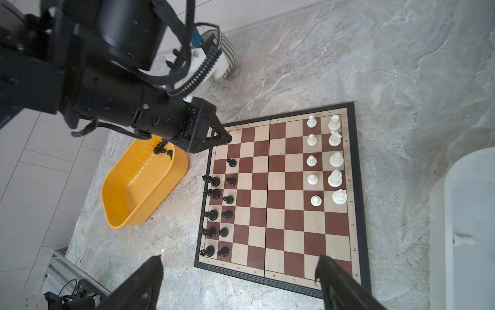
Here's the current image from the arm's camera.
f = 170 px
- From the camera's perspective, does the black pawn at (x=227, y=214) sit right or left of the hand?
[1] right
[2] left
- 2
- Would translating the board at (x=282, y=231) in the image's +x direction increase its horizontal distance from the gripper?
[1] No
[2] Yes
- 2
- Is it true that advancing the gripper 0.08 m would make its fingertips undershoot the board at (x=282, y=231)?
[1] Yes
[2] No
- 1
